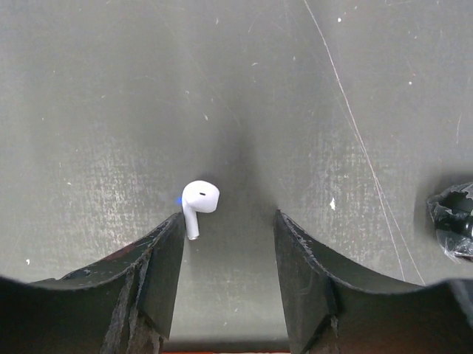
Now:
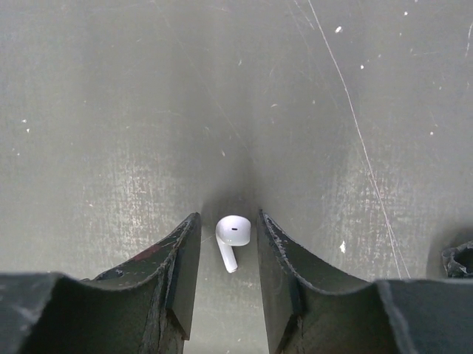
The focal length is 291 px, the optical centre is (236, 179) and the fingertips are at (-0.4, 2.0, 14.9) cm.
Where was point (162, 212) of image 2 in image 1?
[146, 184]
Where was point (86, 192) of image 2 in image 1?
[62, 170]
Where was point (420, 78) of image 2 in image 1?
[396, 28]
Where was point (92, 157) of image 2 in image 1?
[66, 131]
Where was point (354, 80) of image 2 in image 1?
[332, 33]
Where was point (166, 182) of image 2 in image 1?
[149, 152]
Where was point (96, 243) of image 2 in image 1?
[78, 224]
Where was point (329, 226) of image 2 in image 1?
[318, 183]
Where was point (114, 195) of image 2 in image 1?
[94, 171]
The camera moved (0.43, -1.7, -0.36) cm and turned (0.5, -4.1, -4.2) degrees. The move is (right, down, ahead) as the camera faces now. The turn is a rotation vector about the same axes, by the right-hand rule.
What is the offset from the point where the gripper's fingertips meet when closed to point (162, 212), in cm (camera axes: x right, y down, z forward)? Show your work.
In image 1: (146, 184)
Lens distortion: small
Corrected for the turn = (146, 184) rotated by (-0.5, 4.1, 4.2) degrees = (168, 181)
Shift in y = 181 − 212 = -31 px
Pixels from centre = 181 − 179 = 2 px
Depth = (focal length × move down − pixels from centre × move ahead) / shift = (291 × (-1.7) − 2 × (-0.36)) / (-31) = (-494.7 − (-0.72)) / (-31) = -493.98 / (-31) = 15.9 cm
Right of the camera = (x − centre x) × depth / focal length = (162 − 236) × 15.9 / 291 = -4.0 cm
Down from the camera = (y − centre y) × depth / focal length = (212 − 179) × 15.9 / 291 = 1.8 cm
Offset = (right, down, depth) − fingertips = (-4.0, 1.8, 15.9) − (-0.4, 2.0, 14.9) = (-3.6, -0.2, 1.0) cm
Is that point where the fingertips would close? maybe
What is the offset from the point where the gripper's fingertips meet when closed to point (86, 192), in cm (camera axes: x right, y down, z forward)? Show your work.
In image 1: (62, 170)
Lens distortion: small
Corrected for the turn = (62, 170) rotated by (-0.5, 4.1, 4.2) degrees = (90, 161)
Shift in y = 161 − 192 = -31 px
Pixels from centre = 161 − 179 = -18 px
Depth = (focal length × move down − pixels from centre × move ahead) / shift = (291 × (-1.7) − (-18) × (-0.36)) / (-31) = (-494.7 − 6.48) / (-31) = -501.18 / (-31) = 16.2 cm
Right of the camera ≈ -8.5 cm
Down from the camera ≈ 0.8 cm
Offset = (right, down, depth) − fingertips = (-8.5, 0.8, 16.2) − (-0.4, 2.0, 14.9) = (-8.1, -1.2, 1.3) cm
Is that point where the fingertips would close? no
